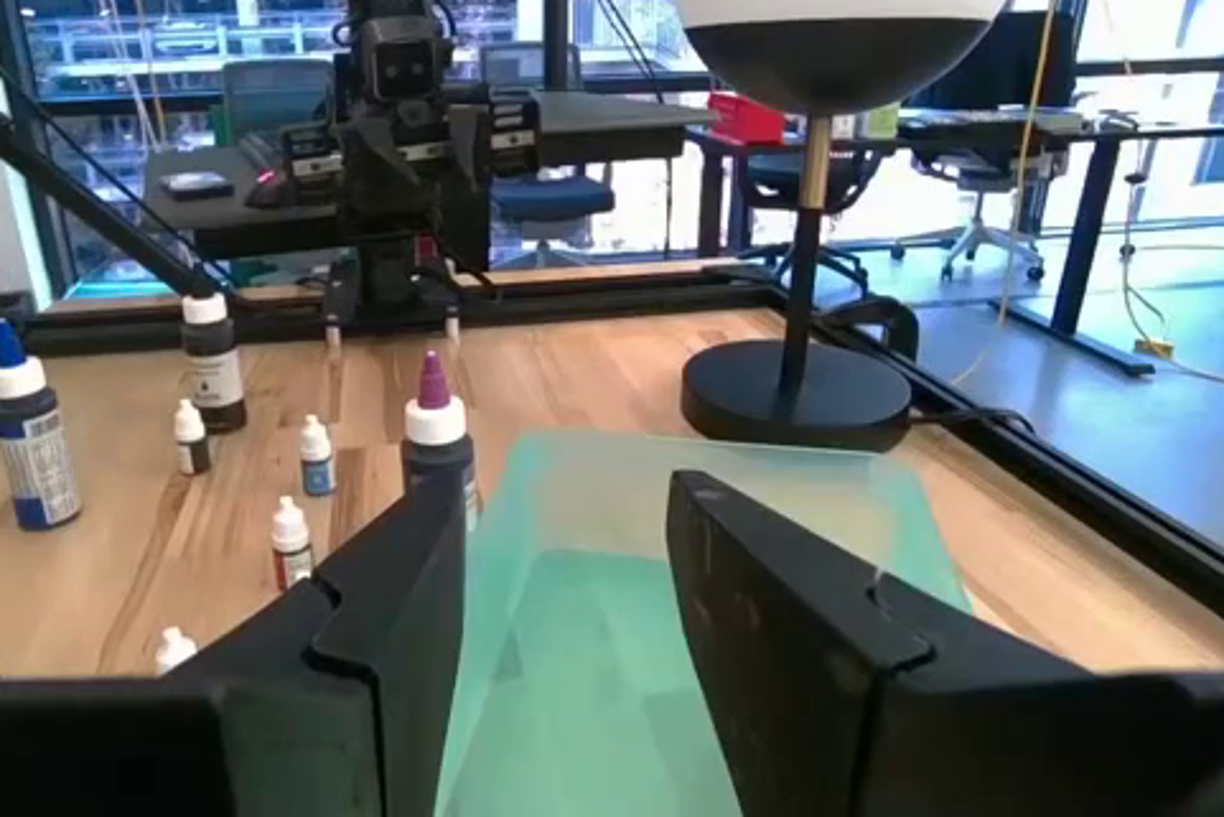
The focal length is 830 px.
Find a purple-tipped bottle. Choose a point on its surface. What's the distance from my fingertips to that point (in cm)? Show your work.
Where the fingertips would meet: pixel (576, 503), depth ≈ 10.9 cm
Purple-tipped bottle: pixel (436, 449), depth ≈ 36.9 cm
Forward = object depth - fingertip depth = 36.9 - 10.9 = 26.0 cm
Right of the fingertips ≈ -3.7 cm
Down from the fingertips ≈ 2.0 cm
Straight-line distance = √(forward² + right² + down²) = √(26.0² + (-3.7)² + 2.0²) = 26.3 cm
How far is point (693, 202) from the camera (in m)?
3.516
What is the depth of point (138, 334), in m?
0.736
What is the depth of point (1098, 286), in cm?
330.4
